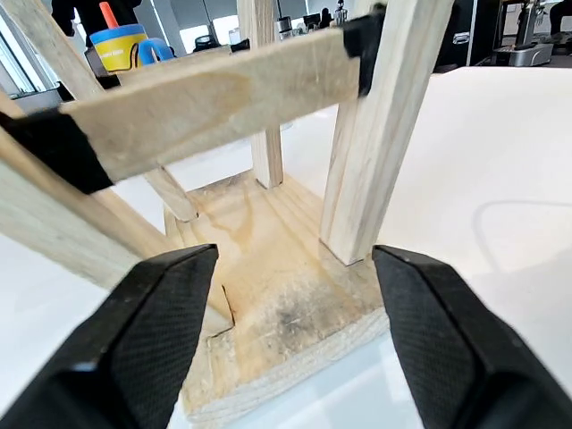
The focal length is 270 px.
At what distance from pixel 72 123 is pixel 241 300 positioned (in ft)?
0.38

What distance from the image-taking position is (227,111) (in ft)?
0.30

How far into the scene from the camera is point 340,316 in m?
0.14

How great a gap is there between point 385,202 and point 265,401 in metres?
0.12

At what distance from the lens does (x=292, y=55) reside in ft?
0.30

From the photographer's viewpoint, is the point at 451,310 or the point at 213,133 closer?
the point at 451,310

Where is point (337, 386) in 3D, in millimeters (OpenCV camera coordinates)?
(23, 77, 136)

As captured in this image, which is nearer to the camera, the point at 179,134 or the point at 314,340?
the point at 179,134

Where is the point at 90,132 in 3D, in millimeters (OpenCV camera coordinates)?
(-56, -28, 75)

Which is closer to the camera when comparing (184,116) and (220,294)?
(184,116)

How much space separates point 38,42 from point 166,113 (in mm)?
144

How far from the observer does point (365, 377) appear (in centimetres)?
13.7

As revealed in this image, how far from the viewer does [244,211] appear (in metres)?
0.25

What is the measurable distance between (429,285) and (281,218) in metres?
0.17

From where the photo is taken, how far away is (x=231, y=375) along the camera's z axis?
12.6 centimetres

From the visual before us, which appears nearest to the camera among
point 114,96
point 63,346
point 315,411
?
point 63,346

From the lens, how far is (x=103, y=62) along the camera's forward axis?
43.9 centimetres

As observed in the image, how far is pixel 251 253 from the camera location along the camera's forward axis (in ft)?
0.65

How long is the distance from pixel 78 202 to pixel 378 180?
0.12 m

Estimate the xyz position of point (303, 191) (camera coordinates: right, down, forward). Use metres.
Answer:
(0.011, -0.040, 0.259)

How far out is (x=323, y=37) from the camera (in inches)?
3.65

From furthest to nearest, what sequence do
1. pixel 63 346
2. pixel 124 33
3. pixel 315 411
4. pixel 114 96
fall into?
pixel 124 33, pixel 315 411, pixel 114 96, pixel 63 346

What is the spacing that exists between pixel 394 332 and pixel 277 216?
162mm
